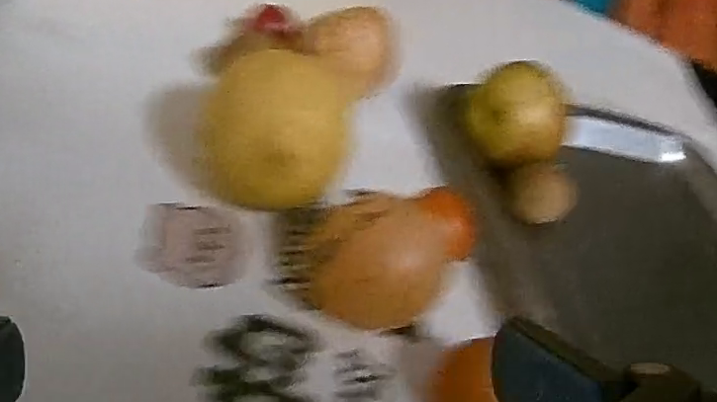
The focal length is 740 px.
Q: how wide the big yellow fruit at (x=276, y=119) is? Answer in a sentence.
A: I'd estimate 50mm.
Q: Which of these is closer to the viewer: the big yellow fruit at (x=276, y=119) or the orange at (x=462, y=395)? Answer in a sentence.
A: The orange is in front.
